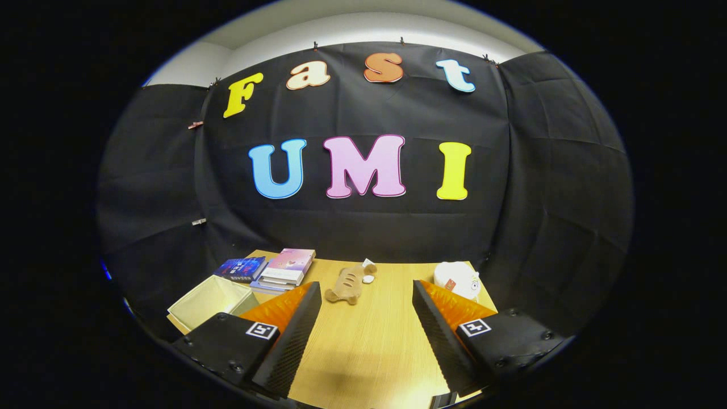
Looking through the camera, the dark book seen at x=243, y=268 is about 0.64 metres away.
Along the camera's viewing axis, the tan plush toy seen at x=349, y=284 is 0.58 metres out.
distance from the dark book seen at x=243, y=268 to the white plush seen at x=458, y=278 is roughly 0.83 metres
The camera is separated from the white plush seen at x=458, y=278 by 0.48 metres.
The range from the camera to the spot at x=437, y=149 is 0.76 metres.
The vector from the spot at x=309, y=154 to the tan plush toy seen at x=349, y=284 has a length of 0.66 metres.
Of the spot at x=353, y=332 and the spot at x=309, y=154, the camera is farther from the spot at x=309, y=154.
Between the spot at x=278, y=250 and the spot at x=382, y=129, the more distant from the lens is the spot at x=278, y=250.
